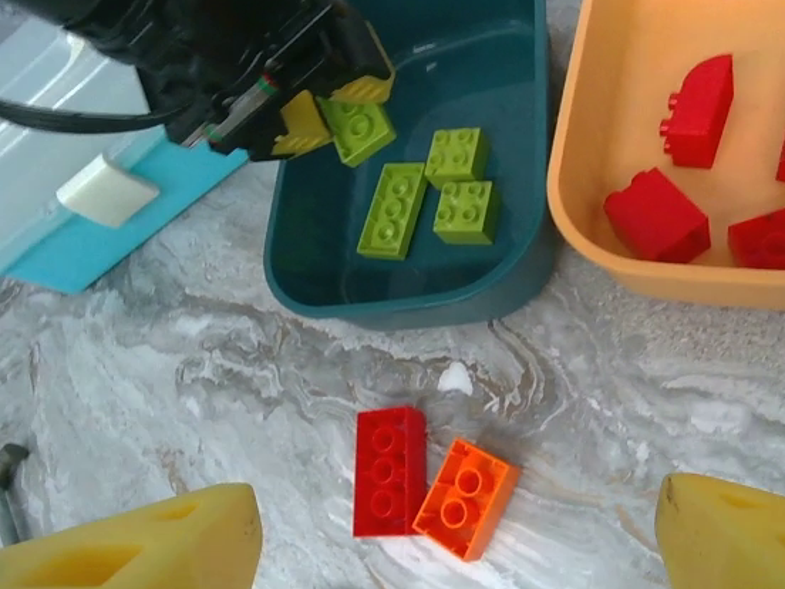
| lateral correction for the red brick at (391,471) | left |
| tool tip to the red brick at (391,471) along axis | 15.4 cm |
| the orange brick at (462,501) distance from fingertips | 17.9 cm |
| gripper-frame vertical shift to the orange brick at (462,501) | 12.7 cm down |
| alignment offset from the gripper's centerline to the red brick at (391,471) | 3.2 cm left, 13.6 cm down |
